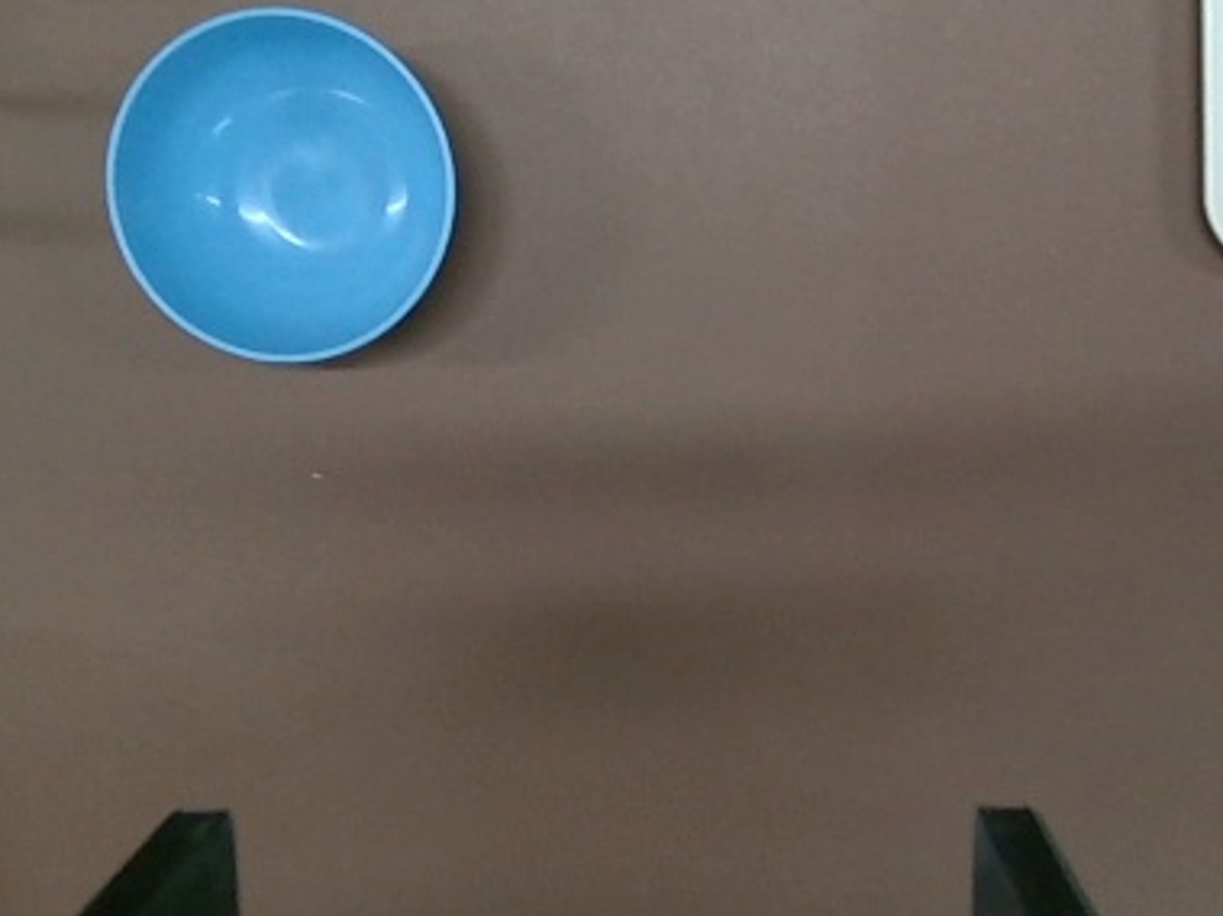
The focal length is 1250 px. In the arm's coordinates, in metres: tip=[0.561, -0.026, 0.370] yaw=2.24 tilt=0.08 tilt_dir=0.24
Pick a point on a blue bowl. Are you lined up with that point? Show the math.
Blue bowl: at (279, 169)
Where the gripper would land: (693, 366)
Gap right in the picture ~ -0.168 m
Gap up in the picture ~ 0.087 m
Picture right, in the arm's axes = (cos(yaw), sin(yaw)) = (cos(2.24), sin(2.24)) = (-0.620, 0.784)
Picture up, in the arm's axes = (-sin(yaw), cos(yaw)) = (-0.784, -0.620)
Move = gap right * picture right + gap up * picture up = -0.168 * (-0.620, 0.784) + 0.087 * (-0.784, -0.620) = (0.036, -0.186) m
Goal = tip + move = (0.561, -0.026) + (0.036, -0.186) = (0.597, -0.212) m
Length of the move = sqrt(0.036**2 + (-0.186)**2) = 0.189 m
Lined up (within 0.02 m)? 0.189 >= 0.02, so no
